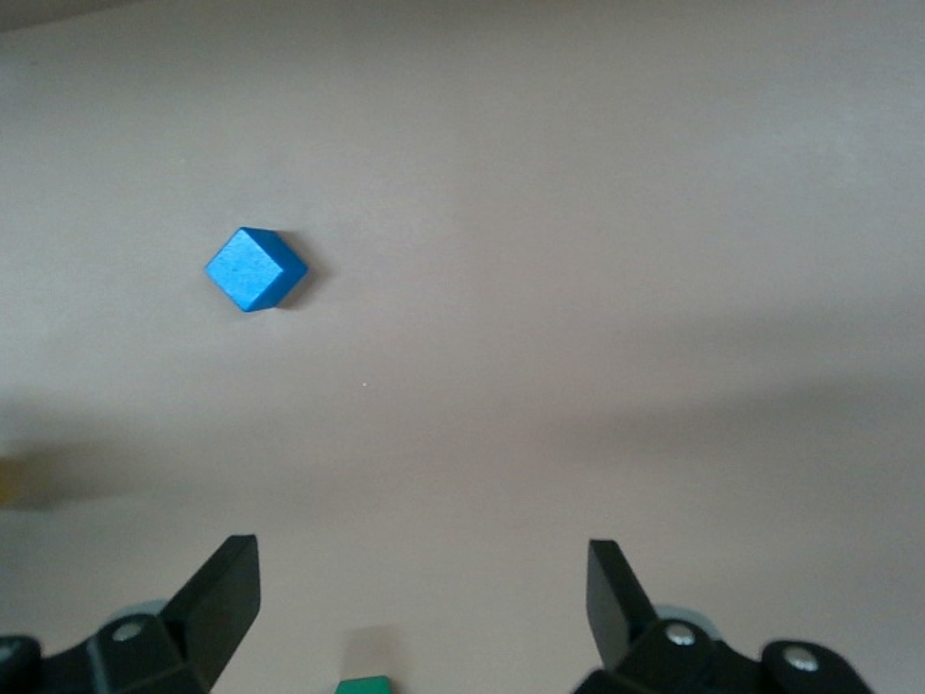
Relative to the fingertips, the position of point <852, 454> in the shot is higher.
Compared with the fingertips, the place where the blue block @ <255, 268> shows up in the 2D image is higher.
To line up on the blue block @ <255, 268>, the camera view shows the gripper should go up.
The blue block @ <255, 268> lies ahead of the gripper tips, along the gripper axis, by 28 centimetres.
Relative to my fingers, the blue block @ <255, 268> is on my left.
